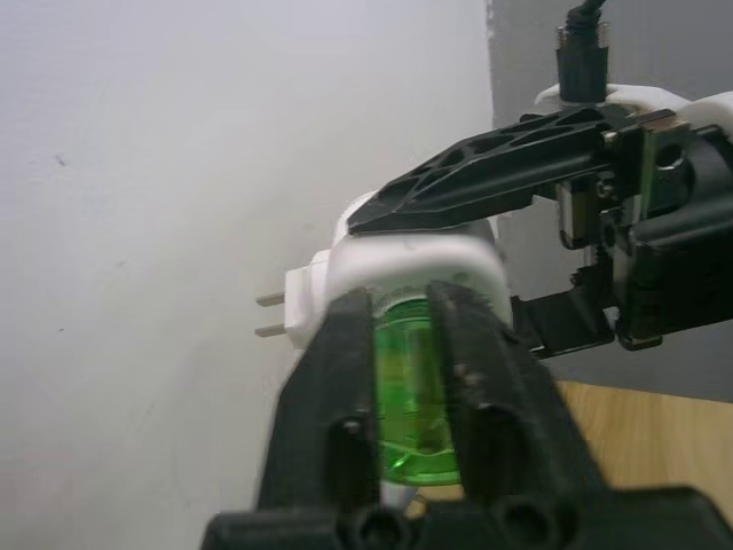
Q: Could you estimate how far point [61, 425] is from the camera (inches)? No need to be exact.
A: 10 in
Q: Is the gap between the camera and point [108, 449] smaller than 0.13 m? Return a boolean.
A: false
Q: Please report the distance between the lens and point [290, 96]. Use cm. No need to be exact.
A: 39 cm
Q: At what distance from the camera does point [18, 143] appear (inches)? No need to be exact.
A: 9 in
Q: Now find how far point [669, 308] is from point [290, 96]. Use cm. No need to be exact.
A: 34 cm
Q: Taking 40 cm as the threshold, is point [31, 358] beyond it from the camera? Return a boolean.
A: false
